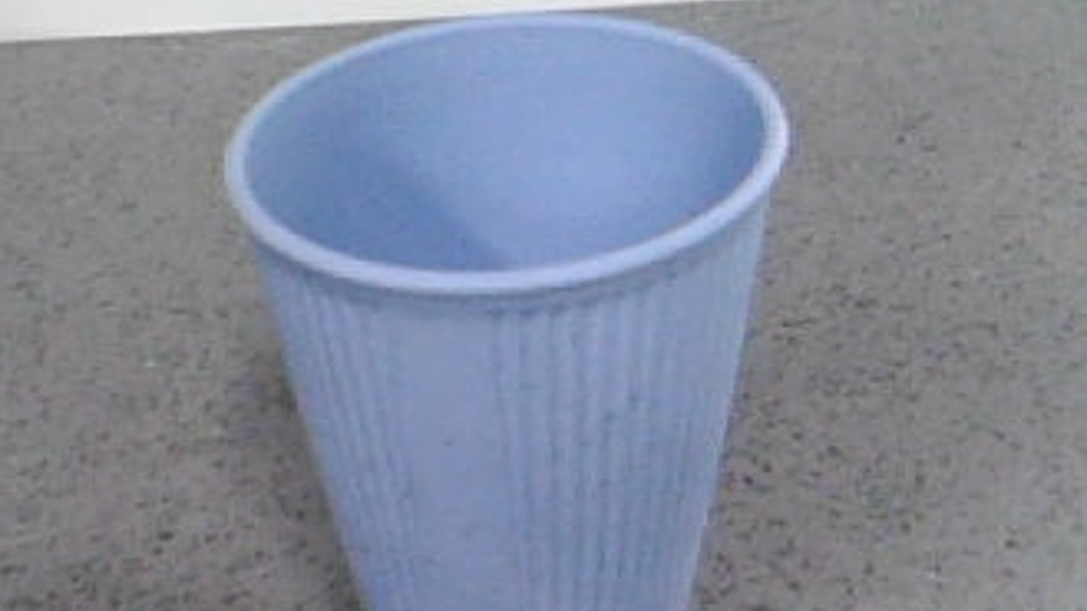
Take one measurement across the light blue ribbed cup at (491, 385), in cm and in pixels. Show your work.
Real size: about 7.0 cm
Edges: (311, 444), (748, 303)
Apparent size = sqrt((748 - 311)^2 + (444 - 303)^2) = 459 px
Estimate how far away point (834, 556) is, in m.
0.31
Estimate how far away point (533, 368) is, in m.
0.22
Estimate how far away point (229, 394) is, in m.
0.38
